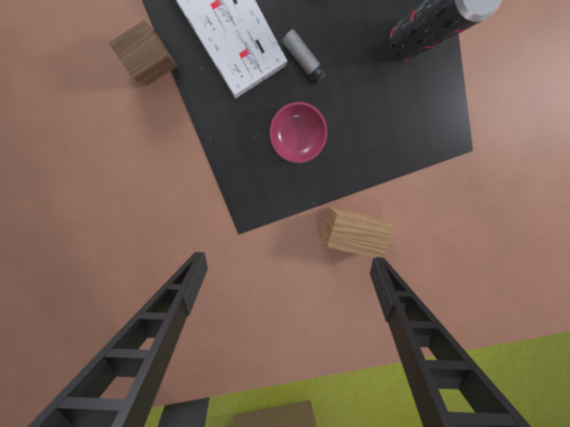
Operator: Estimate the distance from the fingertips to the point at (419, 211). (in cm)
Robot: 40.1cm
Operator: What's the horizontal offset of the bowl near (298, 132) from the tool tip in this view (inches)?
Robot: right 0.4in
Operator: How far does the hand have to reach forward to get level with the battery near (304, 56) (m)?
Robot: 0.316m
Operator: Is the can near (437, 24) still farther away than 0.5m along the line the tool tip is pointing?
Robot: nope
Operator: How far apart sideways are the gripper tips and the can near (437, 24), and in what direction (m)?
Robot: right 0.157m
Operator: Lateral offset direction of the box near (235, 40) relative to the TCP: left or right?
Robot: left
